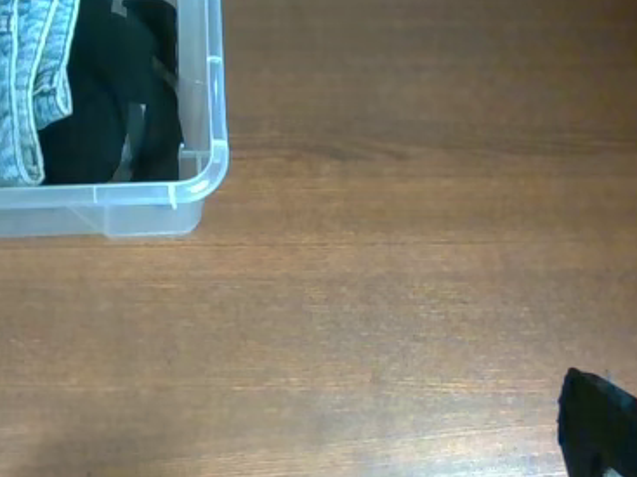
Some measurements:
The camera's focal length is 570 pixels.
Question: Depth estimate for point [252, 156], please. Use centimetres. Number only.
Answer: 46.3

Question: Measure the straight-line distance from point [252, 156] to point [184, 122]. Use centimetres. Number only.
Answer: 7.3

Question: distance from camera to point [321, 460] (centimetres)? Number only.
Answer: 40.6

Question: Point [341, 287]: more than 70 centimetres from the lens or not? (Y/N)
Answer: N

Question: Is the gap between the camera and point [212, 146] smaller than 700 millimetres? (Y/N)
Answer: Y

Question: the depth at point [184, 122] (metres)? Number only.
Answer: 0.407

